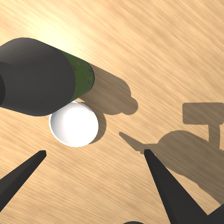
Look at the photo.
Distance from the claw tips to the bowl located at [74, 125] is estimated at 158 mm.
